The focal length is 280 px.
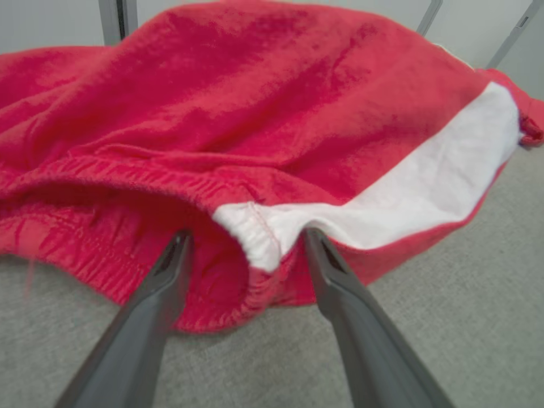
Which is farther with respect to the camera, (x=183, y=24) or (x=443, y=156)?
(x=443, y=156)

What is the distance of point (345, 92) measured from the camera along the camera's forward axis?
142 millimetres

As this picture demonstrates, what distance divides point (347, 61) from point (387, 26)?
0.094ft

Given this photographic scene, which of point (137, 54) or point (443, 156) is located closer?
point (137, 54)

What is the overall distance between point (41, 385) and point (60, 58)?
0.16m

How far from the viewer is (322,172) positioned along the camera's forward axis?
136 mm

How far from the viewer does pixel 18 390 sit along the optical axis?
0.238 ft

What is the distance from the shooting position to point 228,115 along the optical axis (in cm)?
12.7

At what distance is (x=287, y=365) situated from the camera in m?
0.10

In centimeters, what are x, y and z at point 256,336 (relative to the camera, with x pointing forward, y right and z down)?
(10.5, -0.6, 5.2)

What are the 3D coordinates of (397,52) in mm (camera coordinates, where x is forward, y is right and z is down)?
(147, 65, -78)

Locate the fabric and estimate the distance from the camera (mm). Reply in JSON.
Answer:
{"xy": [233, 114], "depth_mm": 128}

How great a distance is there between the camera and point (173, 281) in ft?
0.25

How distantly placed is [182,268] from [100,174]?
0.05 metres

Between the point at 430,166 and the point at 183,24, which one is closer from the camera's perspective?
the point at 183,24

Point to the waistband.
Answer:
(256, 232)

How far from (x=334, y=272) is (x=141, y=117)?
10.9 cm

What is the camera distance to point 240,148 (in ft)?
0.44

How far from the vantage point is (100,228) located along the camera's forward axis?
0.10m
